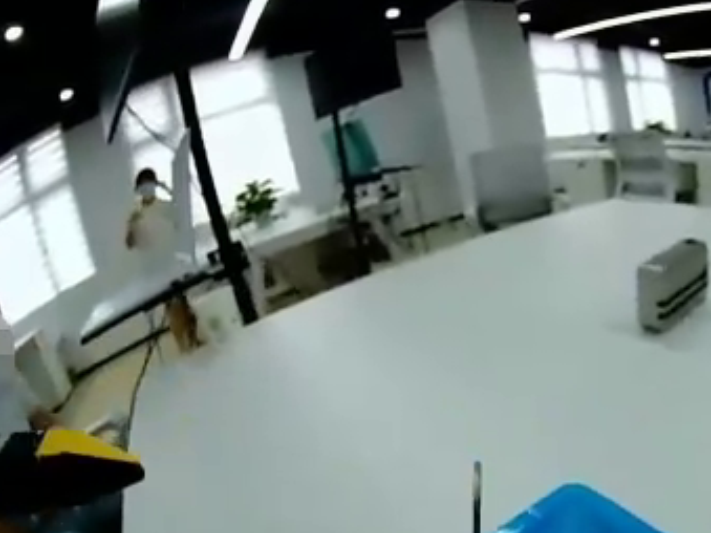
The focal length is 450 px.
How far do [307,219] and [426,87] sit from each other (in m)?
2.787

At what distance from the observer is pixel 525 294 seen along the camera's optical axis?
0.520 m

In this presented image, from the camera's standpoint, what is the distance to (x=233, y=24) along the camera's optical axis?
139.69 inches

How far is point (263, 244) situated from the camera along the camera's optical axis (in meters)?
2.125

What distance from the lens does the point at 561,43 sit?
15.419ft

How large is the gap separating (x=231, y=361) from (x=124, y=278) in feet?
12.460

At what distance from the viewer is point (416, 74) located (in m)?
4.471

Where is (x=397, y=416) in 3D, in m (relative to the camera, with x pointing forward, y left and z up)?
(0.339, -0.032, -0.120)

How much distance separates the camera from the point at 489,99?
371.1 centimetres

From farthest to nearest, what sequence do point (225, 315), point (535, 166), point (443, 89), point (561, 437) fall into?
point (443, 89)
point (535, 166)
point (225, 315)
point (561, 437)

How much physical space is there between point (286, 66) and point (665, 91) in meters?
5.302

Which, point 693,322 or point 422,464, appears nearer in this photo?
point 422,464

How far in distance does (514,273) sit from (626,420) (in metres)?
0.376

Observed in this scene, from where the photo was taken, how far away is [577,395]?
0.959ft

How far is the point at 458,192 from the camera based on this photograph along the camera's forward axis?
183.61 inches

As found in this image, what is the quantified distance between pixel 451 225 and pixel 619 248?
3998 mm

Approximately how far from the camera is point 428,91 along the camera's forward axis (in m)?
4.524

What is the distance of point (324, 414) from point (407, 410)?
80 mm

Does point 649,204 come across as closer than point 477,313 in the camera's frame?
No

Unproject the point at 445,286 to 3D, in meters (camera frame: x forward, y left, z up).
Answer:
(0.629, -0.129, -0.028)

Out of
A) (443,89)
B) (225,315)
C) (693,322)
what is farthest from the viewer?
(443,89)

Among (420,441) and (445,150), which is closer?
(420,441)

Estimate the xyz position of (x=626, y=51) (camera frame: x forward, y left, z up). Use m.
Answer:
(4.940, -3.469, 3.327)
